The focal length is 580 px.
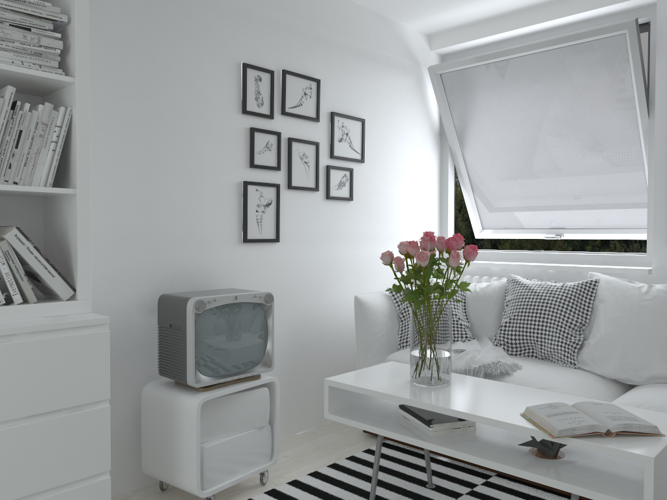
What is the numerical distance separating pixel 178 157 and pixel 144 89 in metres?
0.32

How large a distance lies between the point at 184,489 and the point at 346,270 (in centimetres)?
158

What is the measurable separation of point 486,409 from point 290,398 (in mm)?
1436

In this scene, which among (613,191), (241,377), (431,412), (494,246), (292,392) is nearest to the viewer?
(431,412)

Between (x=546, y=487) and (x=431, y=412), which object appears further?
(x=546, y=487)

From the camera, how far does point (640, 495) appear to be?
5.26 feet

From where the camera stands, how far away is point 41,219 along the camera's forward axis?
2176 millimetres

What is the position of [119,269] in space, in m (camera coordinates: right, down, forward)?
(-0.89, 0.08, 2.41)

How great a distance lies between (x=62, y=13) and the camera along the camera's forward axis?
203cm

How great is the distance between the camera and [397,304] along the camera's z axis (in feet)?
10.9

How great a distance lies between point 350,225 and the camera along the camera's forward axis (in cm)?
347

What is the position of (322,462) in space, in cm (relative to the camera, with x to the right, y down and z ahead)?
(-5, 102, 278)

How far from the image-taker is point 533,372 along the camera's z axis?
8.83 ft

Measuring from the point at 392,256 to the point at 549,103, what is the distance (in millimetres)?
1927

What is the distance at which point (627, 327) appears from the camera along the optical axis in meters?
2.69

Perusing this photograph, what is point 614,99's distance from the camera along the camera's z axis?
10.9 feet

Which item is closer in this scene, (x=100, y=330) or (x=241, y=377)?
(x=100, y=330)

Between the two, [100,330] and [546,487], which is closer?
[100,330]

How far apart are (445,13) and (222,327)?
250cm

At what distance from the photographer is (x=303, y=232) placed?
318 cm

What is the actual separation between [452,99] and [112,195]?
247 centimetres

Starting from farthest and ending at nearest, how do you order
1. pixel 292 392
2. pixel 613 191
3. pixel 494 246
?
pixel 494 246 > pixel 613 191 > pixel 292 392

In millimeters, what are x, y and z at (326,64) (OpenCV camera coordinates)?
(-39, -1058, 3287)
